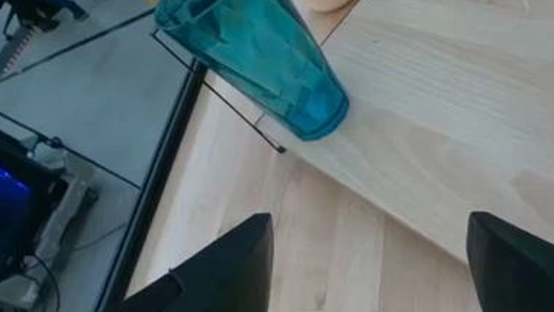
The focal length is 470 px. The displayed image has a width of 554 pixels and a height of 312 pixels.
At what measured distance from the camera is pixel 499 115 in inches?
12.28

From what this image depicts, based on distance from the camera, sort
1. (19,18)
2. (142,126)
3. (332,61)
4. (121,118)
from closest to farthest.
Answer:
(332,61) → (142,126) → (121,118) → (19,18)

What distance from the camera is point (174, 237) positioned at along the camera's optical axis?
1.712ft

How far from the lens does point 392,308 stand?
33.1cm

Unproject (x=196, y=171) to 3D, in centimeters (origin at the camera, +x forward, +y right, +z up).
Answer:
(56.5, -9.2, -1.9)

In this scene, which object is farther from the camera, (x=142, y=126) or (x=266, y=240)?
(x=142, y=126)

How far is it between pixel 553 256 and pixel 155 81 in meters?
2.72

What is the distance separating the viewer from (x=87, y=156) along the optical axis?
2628 millimetres

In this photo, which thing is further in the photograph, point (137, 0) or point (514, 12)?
point (137, 0)

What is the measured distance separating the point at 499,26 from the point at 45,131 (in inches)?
127.45

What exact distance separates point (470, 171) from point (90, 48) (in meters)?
3.65

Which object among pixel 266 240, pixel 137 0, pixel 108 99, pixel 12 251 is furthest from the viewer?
pixel 137 0

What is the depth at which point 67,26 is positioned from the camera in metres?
4.13

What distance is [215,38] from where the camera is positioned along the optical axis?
1.026 feet

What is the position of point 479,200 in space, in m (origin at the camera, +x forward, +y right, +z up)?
(0.287, 0.129, -0.029)

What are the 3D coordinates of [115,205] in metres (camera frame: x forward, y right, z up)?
(2.161, -0.705, -0.217)

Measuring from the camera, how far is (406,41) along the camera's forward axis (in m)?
0.41

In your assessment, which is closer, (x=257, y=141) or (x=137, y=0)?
(x=257, y=141)

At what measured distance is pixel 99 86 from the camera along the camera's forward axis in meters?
3.08

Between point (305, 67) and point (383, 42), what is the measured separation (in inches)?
4.22

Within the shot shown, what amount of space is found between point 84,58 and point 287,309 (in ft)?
11.51

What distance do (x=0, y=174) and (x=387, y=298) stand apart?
2192 mm

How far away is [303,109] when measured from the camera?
38.2cm
